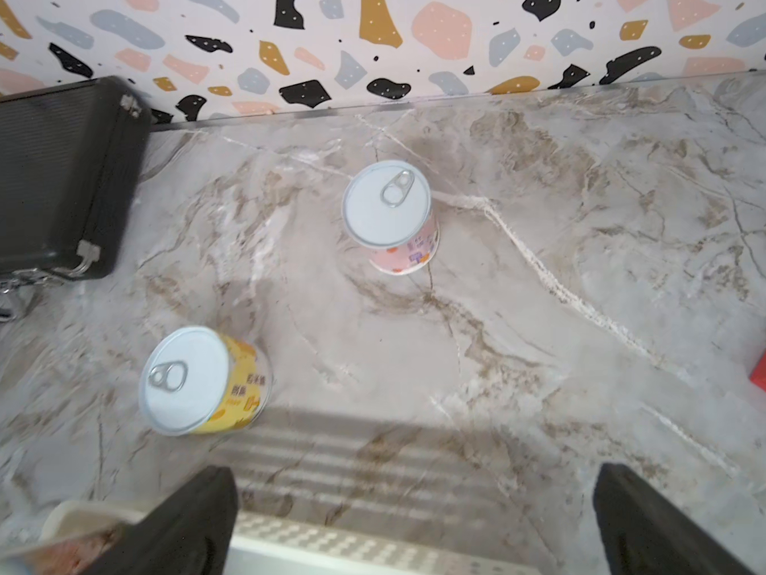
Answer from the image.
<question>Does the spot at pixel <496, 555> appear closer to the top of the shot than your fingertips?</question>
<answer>No.</answer>
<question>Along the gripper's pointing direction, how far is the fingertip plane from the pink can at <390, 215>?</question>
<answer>That'd be 0.231 metres.</answer>
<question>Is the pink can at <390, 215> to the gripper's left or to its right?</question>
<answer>Left, that's it.</answer>
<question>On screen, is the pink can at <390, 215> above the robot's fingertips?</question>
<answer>Yes.</answer>
